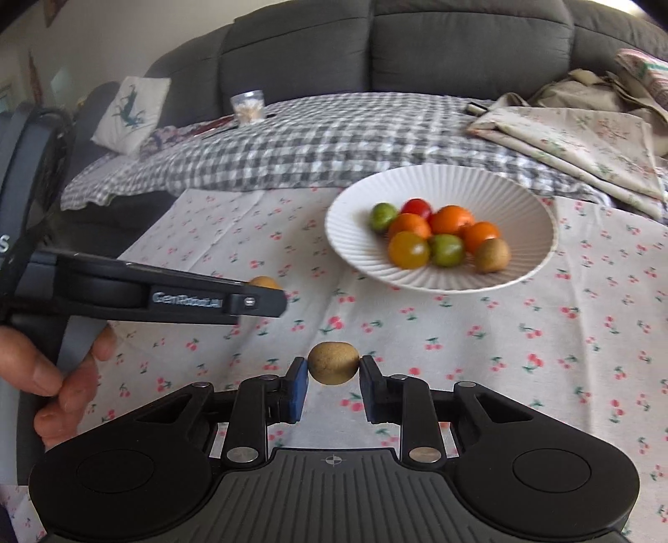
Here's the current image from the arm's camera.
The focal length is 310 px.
I want to know how far point (254, 135) is from point (216, 125). Answer in centimetres.
=> 51.2 cm
I want to know how far point (361, 490) is from point (159, 373). Answer in centimetres.
=> 24.8 cm
I want to know how far point (285, 243) is from point (475, 247). Answer in centimetres.
=> 20.2 cm
I'd like the distance from the camera to point (305, 318). Answer in centimetres.
=> 25.3 cm
Less than 210 cm from the camera: is that where point (216, 125) is? Reply YES or NO.
=> YES
